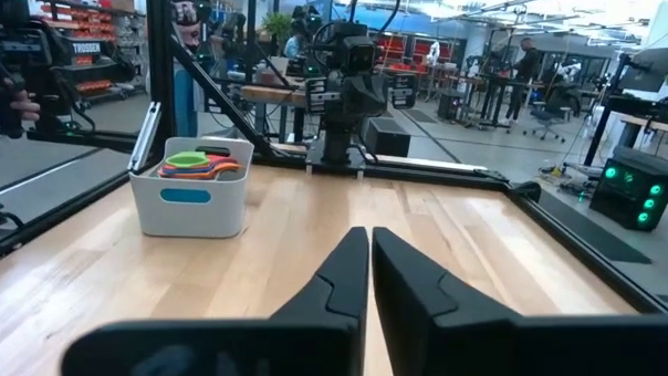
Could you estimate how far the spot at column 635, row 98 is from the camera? 3.17 m
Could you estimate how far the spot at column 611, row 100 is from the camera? 3.39 m
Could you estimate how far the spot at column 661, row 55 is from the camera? 3.13 m
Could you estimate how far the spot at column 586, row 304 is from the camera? 0.39 m
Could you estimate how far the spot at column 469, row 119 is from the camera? 5.11 m
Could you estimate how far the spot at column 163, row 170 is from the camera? 0.46 m
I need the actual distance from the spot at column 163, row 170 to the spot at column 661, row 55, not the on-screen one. 4.32 m
